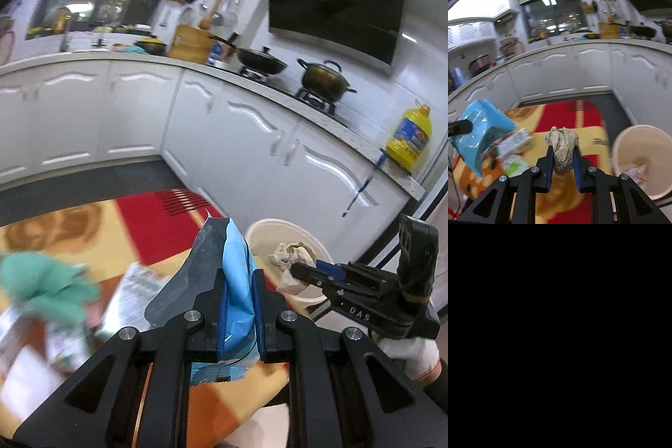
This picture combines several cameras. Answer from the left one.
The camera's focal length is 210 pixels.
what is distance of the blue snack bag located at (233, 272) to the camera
10.6 centimetres
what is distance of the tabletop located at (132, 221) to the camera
33.2 centimetres
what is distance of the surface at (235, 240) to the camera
11.8 centimetres
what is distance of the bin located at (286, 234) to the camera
61.6 centimetres
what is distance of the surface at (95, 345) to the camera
16.5 centimetres
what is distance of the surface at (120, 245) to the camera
29.0 centimetres
